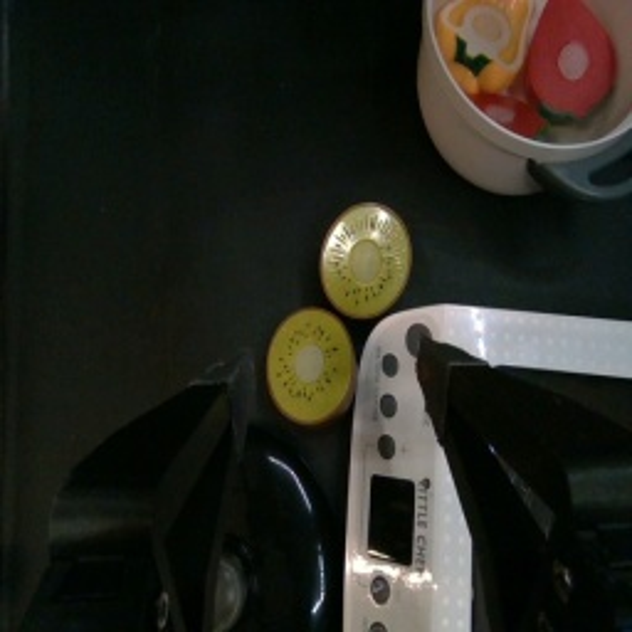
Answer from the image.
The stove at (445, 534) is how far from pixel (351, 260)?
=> 10.7 centimeters
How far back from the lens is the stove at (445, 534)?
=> 17.7 centimeters
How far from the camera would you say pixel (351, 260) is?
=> 19.6 centimeters
